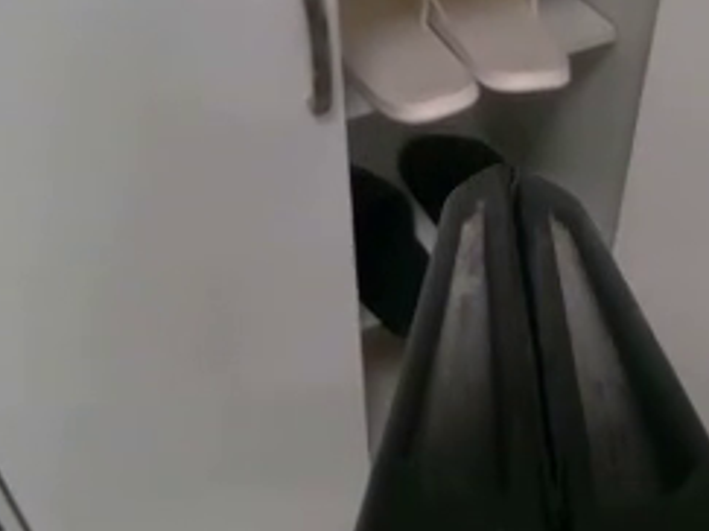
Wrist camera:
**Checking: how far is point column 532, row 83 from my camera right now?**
~616 millimeters

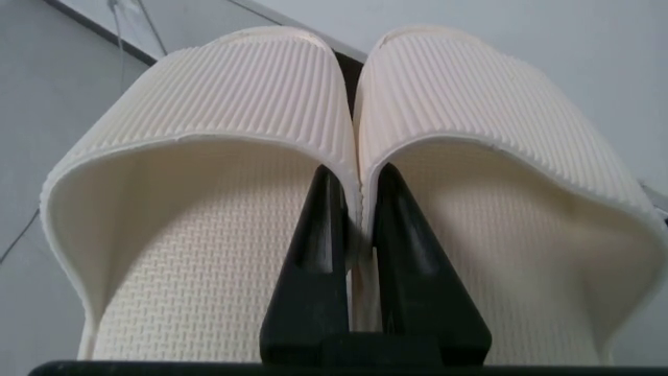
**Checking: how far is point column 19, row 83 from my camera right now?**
~1427 millimeters

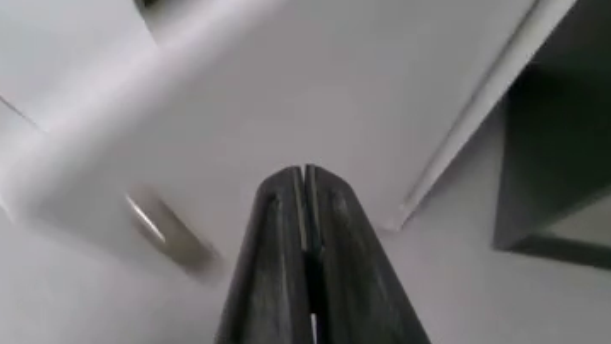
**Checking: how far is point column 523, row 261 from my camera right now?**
~929 millimeters

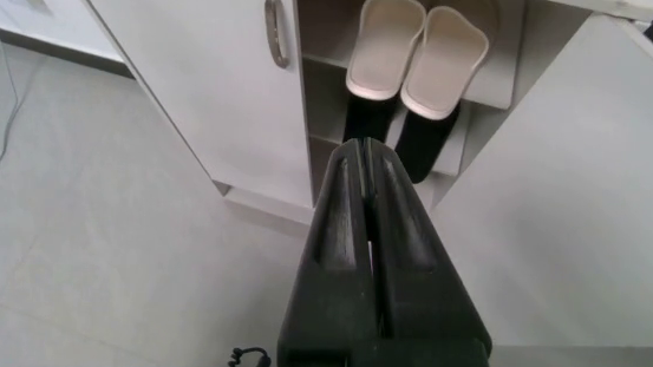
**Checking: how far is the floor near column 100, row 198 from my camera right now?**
~1116 millimeters

